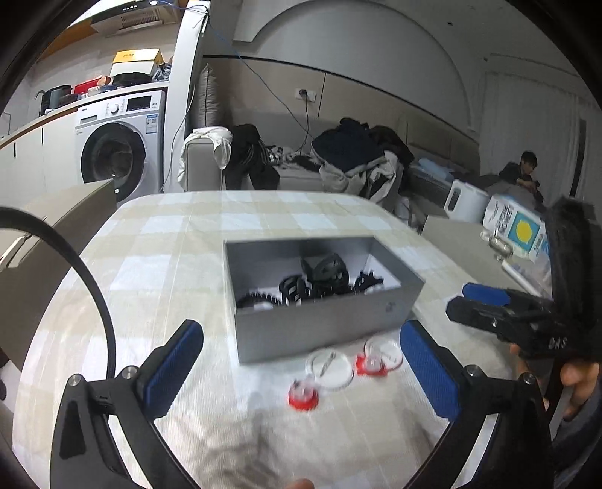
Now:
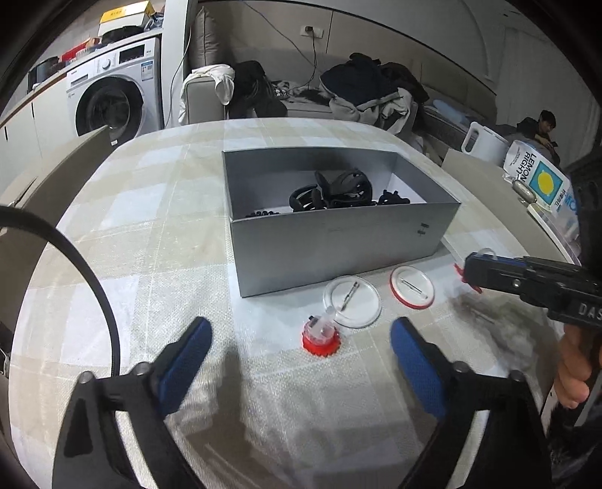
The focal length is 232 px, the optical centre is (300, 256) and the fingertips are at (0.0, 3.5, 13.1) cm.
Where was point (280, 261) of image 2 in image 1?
[271, 339]
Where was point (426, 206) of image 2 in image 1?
[391, 291]
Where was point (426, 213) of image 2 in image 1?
[393, 295]
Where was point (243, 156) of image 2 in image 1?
[240, 248]
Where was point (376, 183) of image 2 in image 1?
[353, 266]
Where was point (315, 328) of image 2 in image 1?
[298, 390]
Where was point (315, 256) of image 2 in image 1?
[299, 335]
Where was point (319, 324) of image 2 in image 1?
[301, 386]
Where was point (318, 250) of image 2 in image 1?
[302, 331]
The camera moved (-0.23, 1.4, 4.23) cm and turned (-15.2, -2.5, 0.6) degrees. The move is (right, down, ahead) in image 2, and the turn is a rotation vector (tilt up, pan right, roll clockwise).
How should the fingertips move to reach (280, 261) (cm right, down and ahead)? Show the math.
Match in image 1: (271, 339)
Lens distortion: too large to triangulate
Estimated depth ≈ 13.8 cm
Right of the camera = (x − centre x) × depth ÷ focal length = (280 − 300) × 13.8 ÷ 232 = -1.2 cm
Down from the camera = (y − centre y) × depth ÷ focal length = (261 − 256) × 13.8 ÷ 232 = 0.3 cm
Offset = (right, down, depth) − fingertips = (-1.2, 0.3, 13.8) − (0.0, 3.5, 13.1) = (-1.2, -3.2, 0.7) cm
Between the fingers? no
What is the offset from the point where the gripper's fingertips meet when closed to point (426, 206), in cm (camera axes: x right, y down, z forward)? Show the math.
Match in image 1: (391, 291)
Lens distortion: too large to triangulate
Estimated depth ≈ 14.7 cm
Right of the camera ≈ 9.2 cm
Down from the camera ≈ -3.7 cm
Offset = (right, down, depth) − fingertips = (9.2, -3.7, 14.7) − (0.0, 3.5, 13.1) = (9.2, -7.2, 1.6) cm
Between the fingers? no
